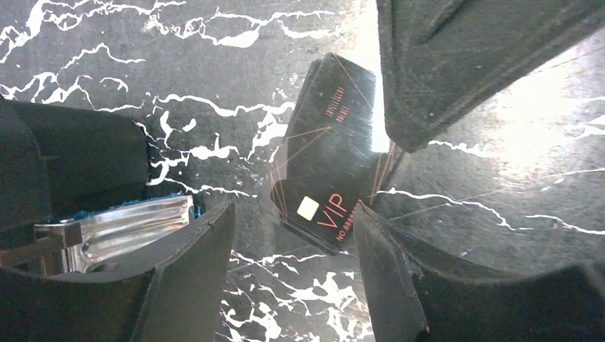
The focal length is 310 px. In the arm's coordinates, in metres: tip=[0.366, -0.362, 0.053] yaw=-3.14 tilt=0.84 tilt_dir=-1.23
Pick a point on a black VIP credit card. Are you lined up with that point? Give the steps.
Black VIP credit card: pixel (330, 171)
Spot straight below the gripper: (305, 203)
Gap right in the picture ≈ 0.014 m
Gap up in the picture ≈ 0.018 m
Picture right, in the arm's axes = (cos(yaw), sin(yaw)) = (cos(-3.14), sin(-3.14)) = (-1.000, -0.002)
Picture up, in the arm's axes = (-sin(yaw), cos(yaw)) = (0.002, -1.000)
Move = gap right × picture right + gap up × picture up = 0.014 × (-1.000, -0.002) + 0.018 × (0.002, -1.000) = (-0.014, -0.018) m
New position = tip + move = (0.366, -0.362) + (-0.014, -0.018) = (0.352, -0.380) m
Distance to move = √((-0.014)² + (-0.018)²) = 0.023 m
Lined up (within 0.02 m)? 0.023 ≥ 0.02, so no
